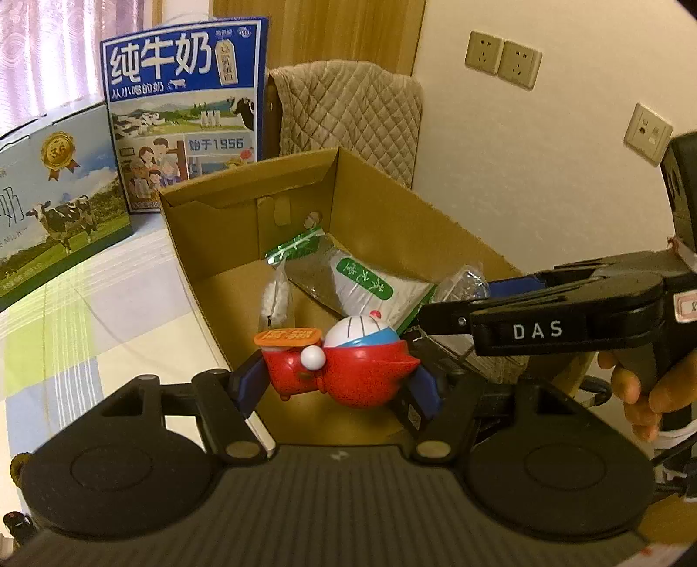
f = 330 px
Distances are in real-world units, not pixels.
distance the point at 444,314 to the point at 166,64: 408 millimetres.
d_depth(the point at 281,236, the point at 394,386): 261 millimetres.
distance from camera to the point at 294,461: 57 millimetres.
